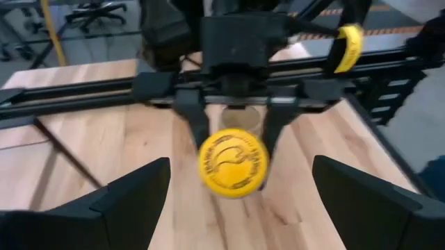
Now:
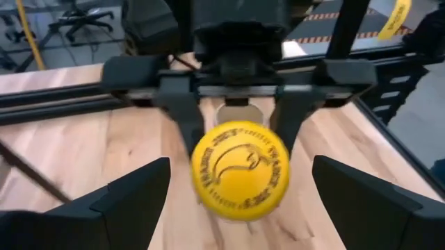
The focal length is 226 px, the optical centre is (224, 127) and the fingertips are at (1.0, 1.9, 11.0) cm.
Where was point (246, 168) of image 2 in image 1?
[234, 162]
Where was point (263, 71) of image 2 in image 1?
[256, 86]
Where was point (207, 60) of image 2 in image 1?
[212, 78]
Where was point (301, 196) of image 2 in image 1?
[293, 187]
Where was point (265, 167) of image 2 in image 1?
[249, 161]
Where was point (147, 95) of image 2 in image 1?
[165, 101]
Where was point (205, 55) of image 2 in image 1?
[210, 75]
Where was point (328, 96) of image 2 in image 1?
[308, 105]
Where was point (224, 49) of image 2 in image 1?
[224, 72]
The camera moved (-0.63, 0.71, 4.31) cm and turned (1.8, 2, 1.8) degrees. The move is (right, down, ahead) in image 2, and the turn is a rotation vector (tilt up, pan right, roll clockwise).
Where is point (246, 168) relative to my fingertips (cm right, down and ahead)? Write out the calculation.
Match in image 1: (234, 162)
Lens distortion: small, but there's too little parallax to triangulate reliably
Estimated depth ~ 10.7 cm
Right of the camera = (x - centre x) * depth / focal length = (246 - 224) * 10.7 / 226 = 1.0 cm
Down from the camera = (y - centre y) * depth / focal length = (168 - 127) * 10.7 / 226 = 1.9 cm
Offset = (right, down, depth) - fingertips = (1.0, 1.9, 10.7) - (1.0, 1.9, 11.0) = (0.0, 0.0, -0.3) cm
Between the fingers? yes
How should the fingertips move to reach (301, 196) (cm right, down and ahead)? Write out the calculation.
Match in image 1: (293, 187)
Lens distortion: small
With the camera's turn undone = (293, 187) rotated by (-1.8, -2, -1.8) degrees = (287, 192)
Shift in x = 287 - 301 = -14 px
Pixels from centre = 287 - 224 = 63 px
Depth = (focal length * move right - pixels from centre * move ahead) / shift = (226 * (-0.63) - 63 * 4.31) / (-14) = (-142.38 - 271.53) / (-14) = -413.91 / (-14) = 29.6 cm
Right of the camera = (x - centre x) * depth / focal length = (301 - 224) * 29.6 / 226 = 10.1 cm
Down from the camera = (y - centre y) * depth / focal length = (196 - 127) * 29.6 / 226 = 9.0 cm
Offset = (right, down, depth) - fingertips = (10.1, 9.0, 29.6) - (1.0, 1.9, 11.0) = (9.1, 7.1, 18.6) cm
Between the fingers? no
